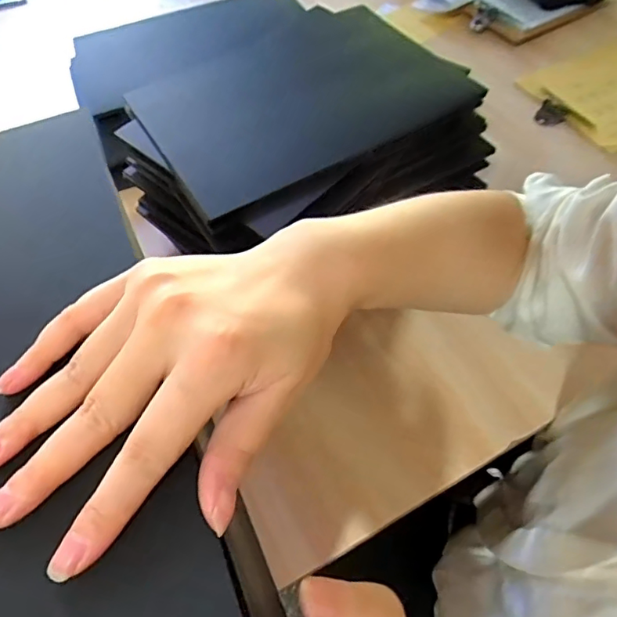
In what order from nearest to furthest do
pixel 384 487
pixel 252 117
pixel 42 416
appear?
pixel 42 416 < pixel 384 487 < pixel 252 117

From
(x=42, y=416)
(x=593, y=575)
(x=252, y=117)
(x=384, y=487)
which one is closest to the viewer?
(x=42, y=416)

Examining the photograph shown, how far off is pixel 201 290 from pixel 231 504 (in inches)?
3.10

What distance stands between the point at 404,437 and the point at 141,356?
1.084 feet

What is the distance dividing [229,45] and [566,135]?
0.439 meters

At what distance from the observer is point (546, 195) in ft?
1.193

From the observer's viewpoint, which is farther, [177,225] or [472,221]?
[177,225]

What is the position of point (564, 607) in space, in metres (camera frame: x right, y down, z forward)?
(0.150, 0.176, 0.308)

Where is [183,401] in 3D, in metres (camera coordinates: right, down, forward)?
(-0.043, 0.032, 0.180)

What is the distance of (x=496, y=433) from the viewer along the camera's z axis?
470 millimetres

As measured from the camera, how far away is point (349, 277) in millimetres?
242

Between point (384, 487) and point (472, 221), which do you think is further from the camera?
point (384, 487)

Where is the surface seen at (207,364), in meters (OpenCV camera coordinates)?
(-0.035, 0.019, 0.181)

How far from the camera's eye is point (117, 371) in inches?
7.50

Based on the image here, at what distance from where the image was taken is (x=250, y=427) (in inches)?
7.55

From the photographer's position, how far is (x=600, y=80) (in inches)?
28.64

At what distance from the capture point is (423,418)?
0.479 m

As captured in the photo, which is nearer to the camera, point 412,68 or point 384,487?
point 384,487

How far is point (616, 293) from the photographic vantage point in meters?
0.320

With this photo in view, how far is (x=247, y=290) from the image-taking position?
0.693ft

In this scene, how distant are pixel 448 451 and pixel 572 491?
0.127m

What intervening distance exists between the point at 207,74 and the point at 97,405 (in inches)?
19.15
